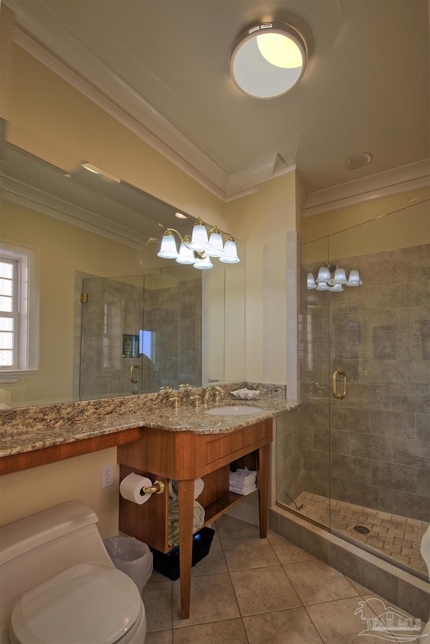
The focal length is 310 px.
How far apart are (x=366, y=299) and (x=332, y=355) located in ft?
1.72

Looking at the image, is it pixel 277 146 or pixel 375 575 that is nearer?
pixel 375 575

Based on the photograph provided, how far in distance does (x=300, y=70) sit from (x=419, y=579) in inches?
100

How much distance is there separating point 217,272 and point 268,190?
2.61 ft

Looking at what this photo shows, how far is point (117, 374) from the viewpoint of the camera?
1.68 meters

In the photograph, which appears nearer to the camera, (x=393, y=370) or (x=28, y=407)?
(x=28, y=407)

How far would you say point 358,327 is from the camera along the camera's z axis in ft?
8.02

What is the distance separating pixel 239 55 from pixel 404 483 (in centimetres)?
286

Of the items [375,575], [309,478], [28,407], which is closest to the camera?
[28,407]

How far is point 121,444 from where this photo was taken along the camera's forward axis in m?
1.45

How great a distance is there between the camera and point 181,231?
2.17 meters

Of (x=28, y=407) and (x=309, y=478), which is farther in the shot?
(x=309, y=478)

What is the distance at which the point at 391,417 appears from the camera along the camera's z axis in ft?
7.57

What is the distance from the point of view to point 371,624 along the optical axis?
53.9 inches

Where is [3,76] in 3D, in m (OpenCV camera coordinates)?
(-0.91, -1.05, 1.33)

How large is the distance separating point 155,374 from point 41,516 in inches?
35.2

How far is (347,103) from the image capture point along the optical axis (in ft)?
6.03

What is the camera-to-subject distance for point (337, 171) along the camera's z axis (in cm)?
249

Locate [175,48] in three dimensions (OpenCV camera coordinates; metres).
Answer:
(-0.20, -1.35, 1.51)

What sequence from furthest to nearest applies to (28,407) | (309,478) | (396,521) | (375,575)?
(309,478), (396,521), (375,575), (28,407)

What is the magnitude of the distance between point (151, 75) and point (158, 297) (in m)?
1.21

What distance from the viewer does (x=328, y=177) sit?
8.46ft

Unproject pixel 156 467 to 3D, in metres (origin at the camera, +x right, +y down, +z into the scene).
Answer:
(-0.28, 0.70, 1.47)
